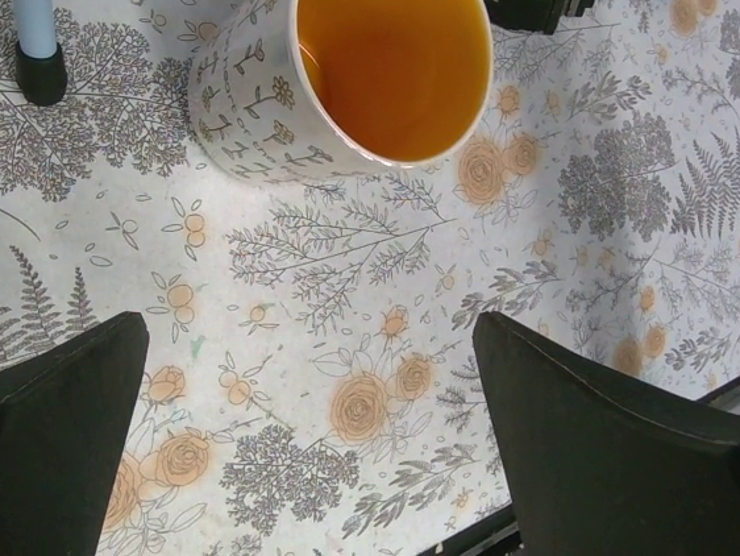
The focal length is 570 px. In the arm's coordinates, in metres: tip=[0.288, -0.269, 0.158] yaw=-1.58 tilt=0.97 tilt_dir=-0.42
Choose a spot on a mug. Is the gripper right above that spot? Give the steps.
Mug: at (340, 84)
Spot straight below the gripper: (165, 281)
Gap right in the picture ≈ 0.072 m
Gap up in the picture ≈ 0.095 m
Picture right, in the arm's axes = (cos(yaw), sin(yaw)) = (cos(-1.58), sin(-1.58)) = (-0.009, -1.000)
Picture up, in the arm's axes = (-sin(yaw), cos(yaw)) = (1.000, -0.009)
Move = gap right * picture right + gap up * picture up = 0.072 * (-0.009, -1.000) + 0.095 * (1.000, -0.009) = (0.094, -0.073) m
Target = tip + move = (0.288, -0.269) + (0.094, -0.073) = (0.382, -0.342) m
Distance to move = sqrt(0.094^2 + (-0.073)^2) = 0.119 m
Lined up (within 0.02 m)? 0.119 >= 0.02, so no
